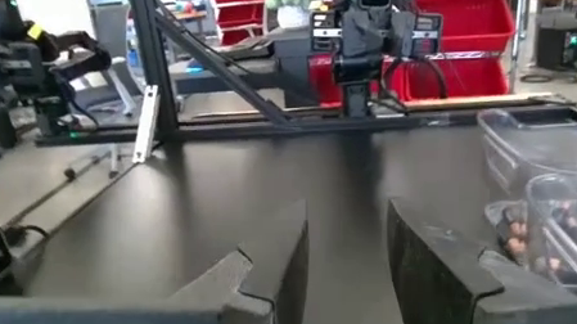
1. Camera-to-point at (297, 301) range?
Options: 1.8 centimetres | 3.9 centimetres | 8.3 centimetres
8.3 centimetres
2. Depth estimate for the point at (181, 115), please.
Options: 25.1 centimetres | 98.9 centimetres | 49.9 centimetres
98.9 centimetres
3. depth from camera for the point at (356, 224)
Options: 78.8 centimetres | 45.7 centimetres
45.7 centimetres
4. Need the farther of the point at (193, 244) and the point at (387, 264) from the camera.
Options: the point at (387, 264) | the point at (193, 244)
the point at (193, 244)
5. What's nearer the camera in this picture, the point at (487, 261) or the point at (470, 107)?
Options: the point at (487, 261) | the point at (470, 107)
the point at (487, 261)
